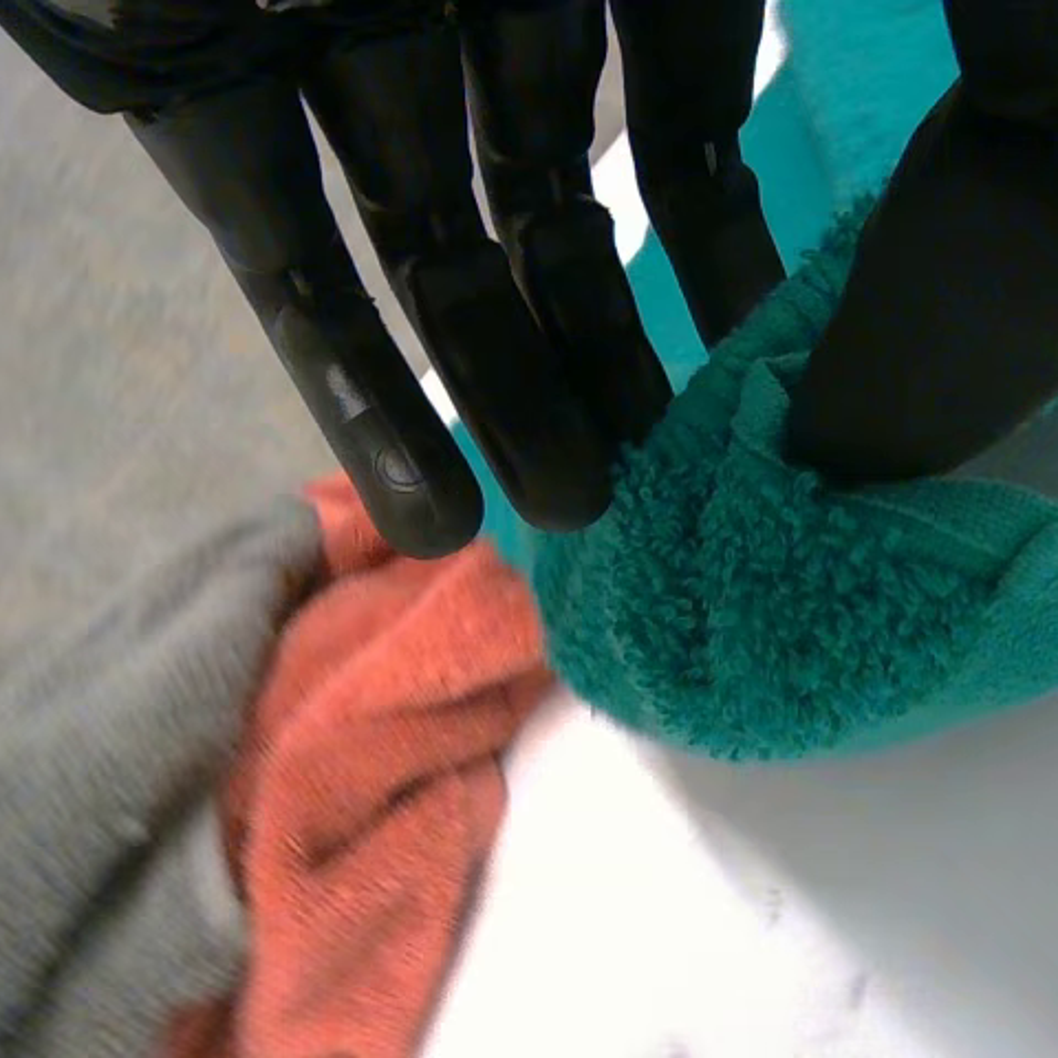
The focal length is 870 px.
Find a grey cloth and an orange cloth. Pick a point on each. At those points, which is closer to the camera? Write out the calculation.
Grey cloth: pixel (95, 920), depth ~ 19.4 cm
Orange cloth: pixel (366, 792), depth ~ 21.8 cm
Depths: 19.4 < 21.8
Closer: grey cloth
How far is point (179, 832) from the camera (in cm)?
20.6
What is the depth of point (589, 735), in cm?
23.6
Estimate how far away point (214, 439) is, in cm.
62.2
